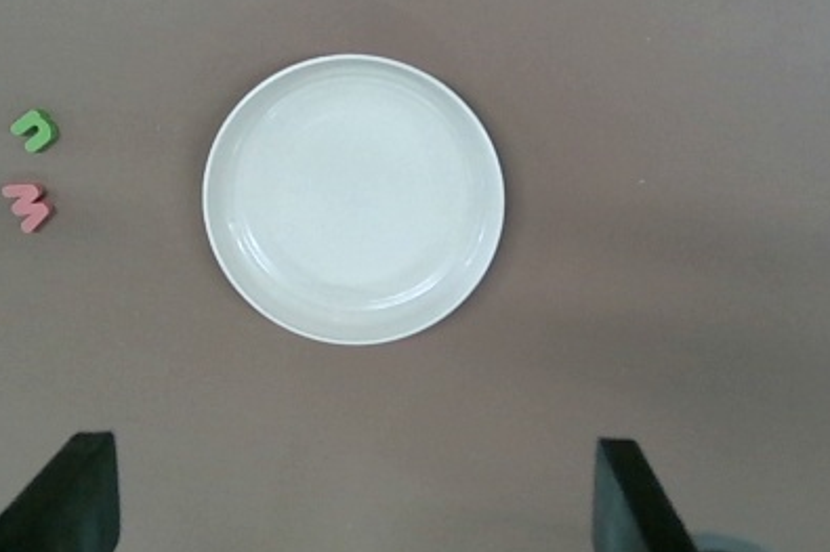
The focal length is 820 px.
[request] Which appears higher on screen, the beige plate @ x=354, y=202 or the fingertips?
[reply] The beige plate @ x=354, y=202.
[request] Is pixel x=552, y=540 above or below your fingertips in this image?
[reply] Below.
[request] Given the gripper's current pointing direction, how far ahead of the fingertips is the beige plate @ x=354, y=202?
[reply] 39.7 cm.
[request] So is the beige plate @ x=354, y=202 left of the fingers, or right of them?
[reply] Left.
